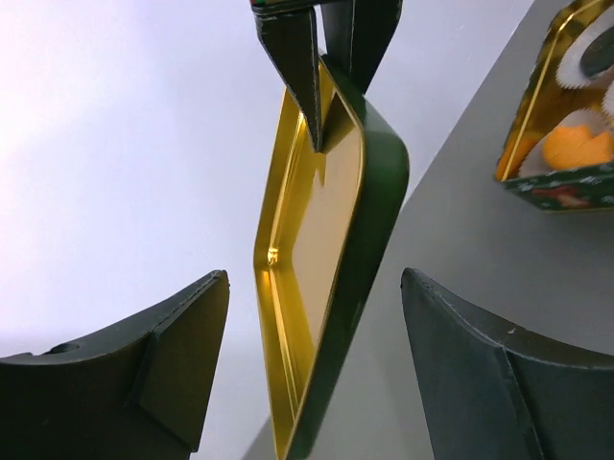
Is pixel (x=193, y=120) at a shallower depth than pixel (x=399, y=191)? (yes/no)
No.
dist pixel (x=590, y=105) to pixel (x=421, y=378) in cm? A rough figure will do.
30 cm.
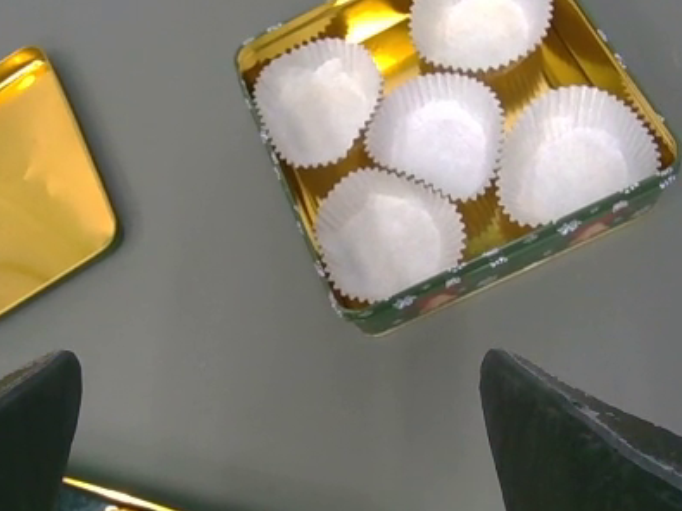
dist pixel (x=534, y=0) to pixel (x=121, y=416) in cm? A rough figure will do.
31 cm.
